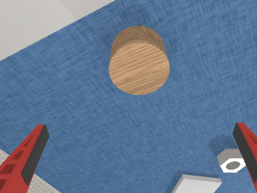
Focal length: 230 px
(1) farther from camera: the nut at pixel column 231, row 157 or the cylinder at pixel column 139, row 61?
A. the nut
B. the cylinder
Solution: A.
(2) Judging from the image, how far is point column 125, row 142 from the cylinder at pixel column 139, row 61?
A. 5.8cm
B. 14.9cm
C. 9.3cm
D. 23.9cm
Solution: B.
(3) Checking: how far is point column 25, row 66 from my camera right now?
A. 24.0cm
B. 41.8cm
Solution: A.
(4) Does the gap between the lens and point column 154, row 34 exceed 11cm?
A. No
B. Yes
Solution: B.
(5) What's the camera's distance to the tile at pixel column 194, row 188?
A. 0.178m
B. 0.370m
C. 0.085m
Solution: B.
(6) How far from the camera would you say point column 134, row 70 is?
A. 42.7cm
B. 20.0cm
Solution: B.
